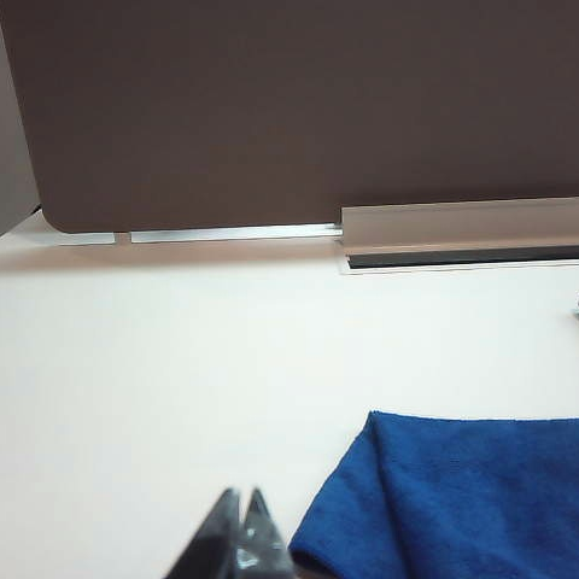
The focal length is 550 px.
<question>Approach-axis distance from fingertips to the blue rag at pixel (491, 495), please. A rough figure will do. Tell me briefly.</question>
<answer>It's 157 mm.</answer>
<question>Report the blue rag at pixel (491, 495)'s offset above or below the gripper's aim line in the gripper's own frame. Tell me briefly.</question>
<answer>You'd move 177 mm down.</answer>
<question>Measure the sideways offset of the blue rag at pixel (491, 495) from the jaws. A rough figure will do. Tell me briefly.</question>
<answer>Looks like 120 mm to the right.</answer>
